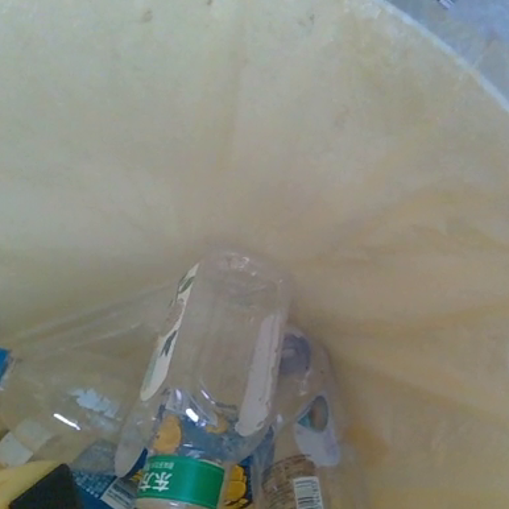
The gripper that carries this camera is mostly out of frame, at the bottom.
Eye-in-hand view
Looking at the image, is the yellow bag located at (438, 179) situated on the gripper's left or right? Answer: Right.
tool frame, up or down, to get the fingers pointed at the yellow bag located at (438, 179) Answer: Move up.
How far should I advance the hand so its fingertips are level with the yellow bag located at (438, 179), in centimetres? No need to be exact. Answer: That'd be 9 cm.
